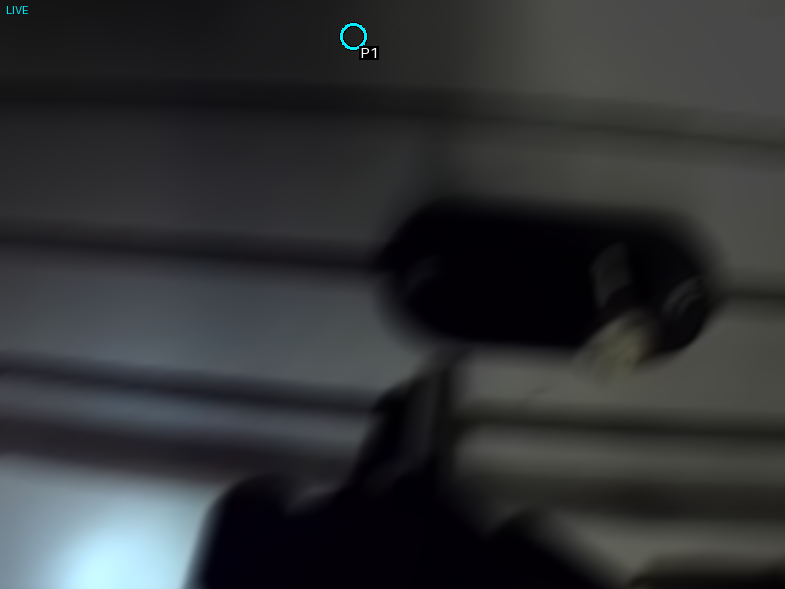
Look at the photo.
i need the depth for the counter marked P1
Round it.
27 cm
